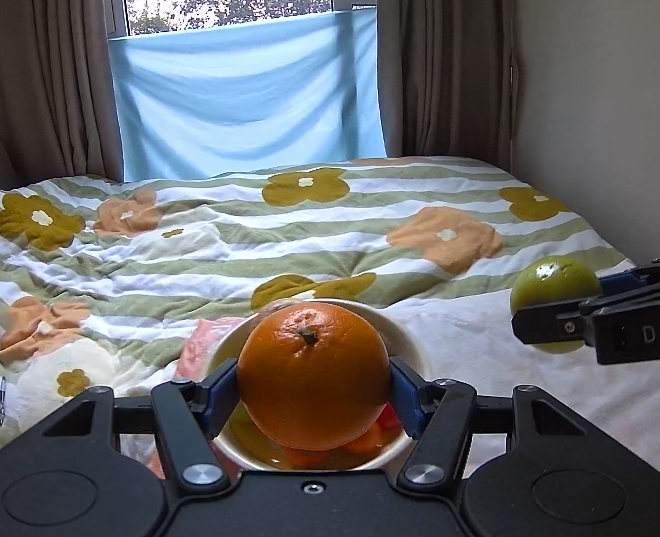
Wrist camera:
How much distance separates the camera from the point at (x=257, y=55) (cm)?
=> 131.8
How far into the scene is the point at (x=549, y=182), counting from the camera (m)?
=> 1.230
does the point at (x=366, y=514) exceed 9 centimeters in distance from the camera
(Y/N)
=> N
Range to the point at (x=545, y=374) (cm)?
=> 32.5
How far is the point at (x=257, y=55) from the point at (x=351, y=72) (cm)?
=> 39.3
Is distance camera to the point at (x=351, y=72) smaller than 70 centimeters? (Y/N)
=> N
